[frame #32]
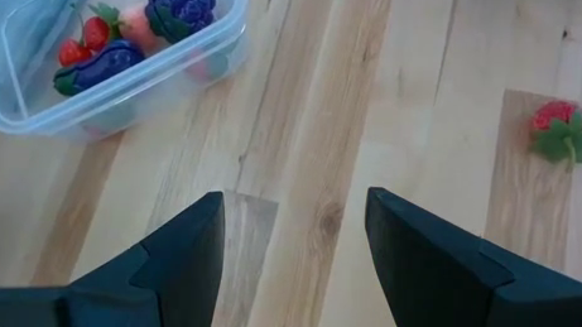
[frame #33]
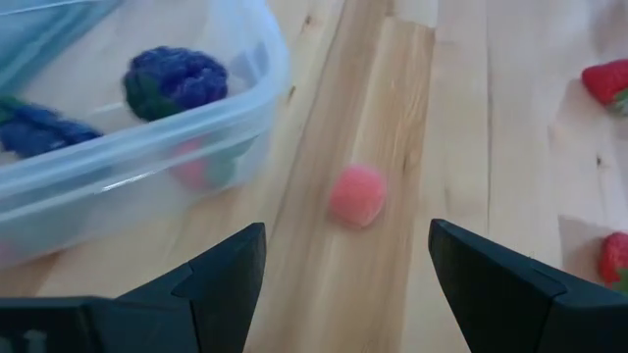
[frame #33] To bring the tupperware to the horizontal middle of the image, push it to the right.
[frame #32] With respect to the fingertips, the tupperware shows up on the left side of the frame.
